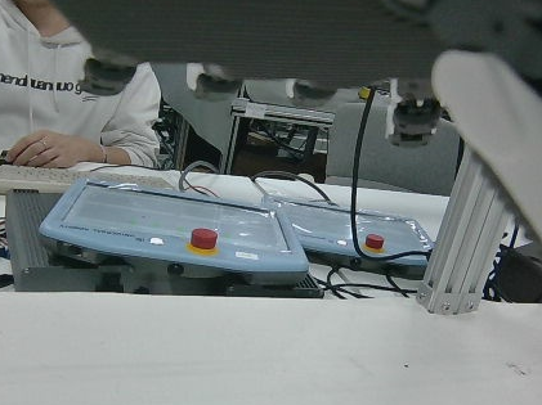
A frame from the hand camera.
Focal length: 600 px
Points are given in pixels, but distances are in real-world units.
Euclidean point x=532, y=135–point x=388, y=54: 3 centimeters
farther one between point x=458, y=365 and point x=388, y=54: point x=458, y=365
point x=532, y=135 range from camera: 10 centimeters
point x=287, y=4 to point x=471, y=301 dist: 62 centimeters
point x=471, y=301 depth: 66 centimeters
